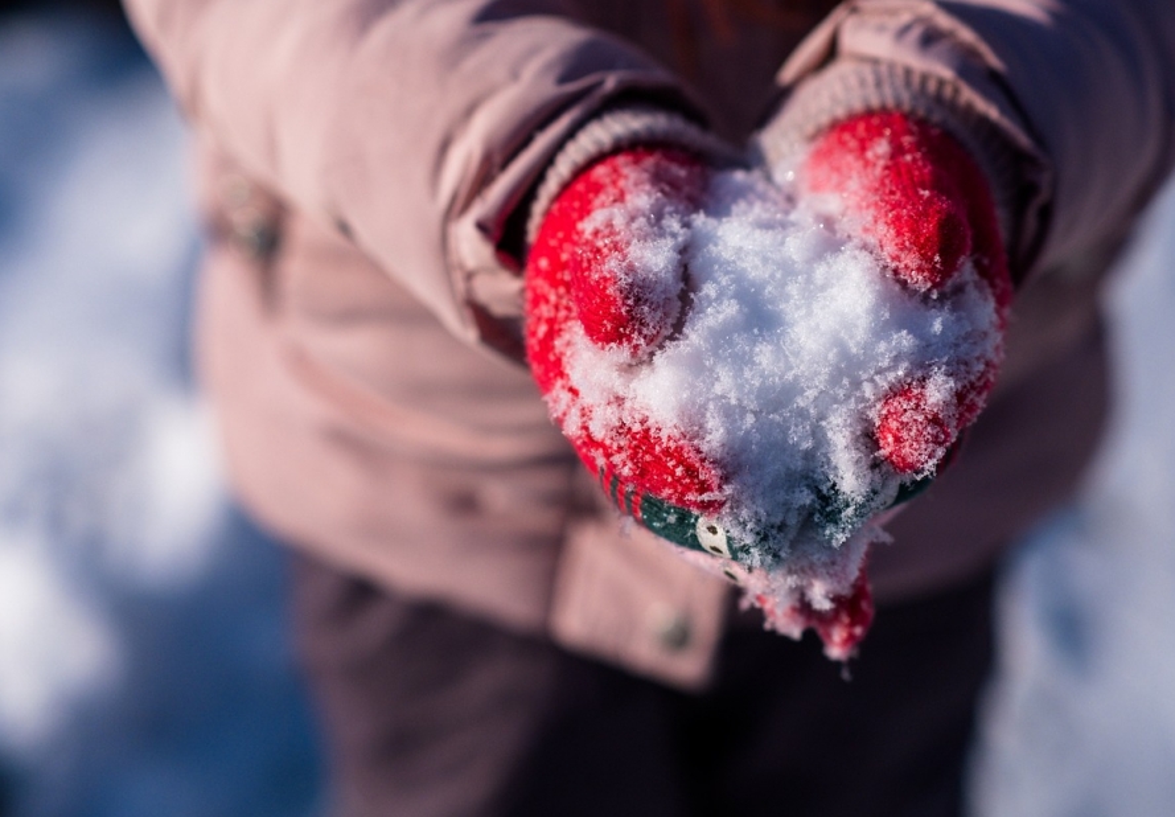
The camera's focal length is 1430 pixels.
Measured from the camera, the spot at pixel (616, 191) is 44.2 centimeters away.
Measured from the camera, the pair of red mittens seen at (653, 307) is 41.8 centimeters away.
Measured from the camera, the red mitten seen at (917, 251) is 42.4 centimeters away.
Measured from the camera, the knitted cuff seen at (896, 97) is 46.5 centimeters away.
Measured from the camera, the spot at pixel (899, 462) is 41.6 centimeters away.
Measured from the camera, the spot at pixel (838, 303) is 42.5 centimeters away.
